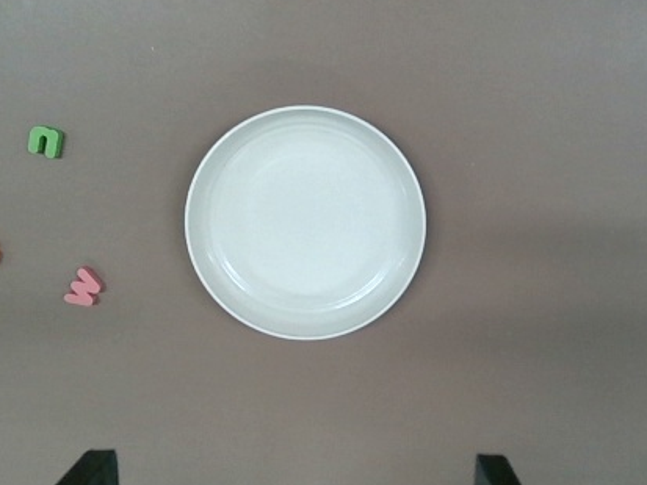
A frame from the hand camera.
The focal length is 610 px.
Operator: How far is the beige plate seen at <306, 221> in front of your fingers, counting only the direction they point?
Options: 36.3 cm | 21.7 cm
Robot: 36.3 cm
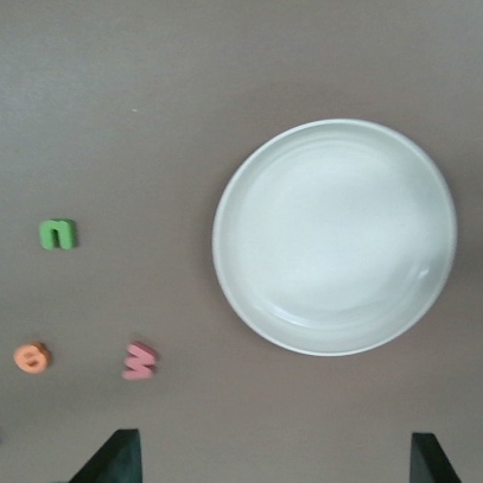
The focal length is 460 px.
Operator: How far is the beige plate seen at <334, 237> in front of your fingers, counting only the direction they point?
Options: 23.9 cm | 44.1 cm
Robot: 23.9 cm
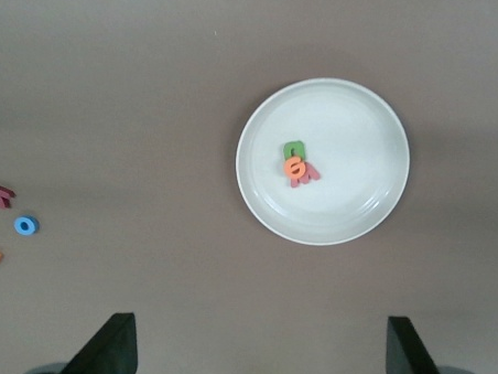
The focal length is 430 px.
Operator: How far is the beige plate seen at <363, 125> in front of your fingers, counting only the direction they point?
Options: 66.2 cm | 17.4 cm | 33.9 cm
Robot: 33.9 cm
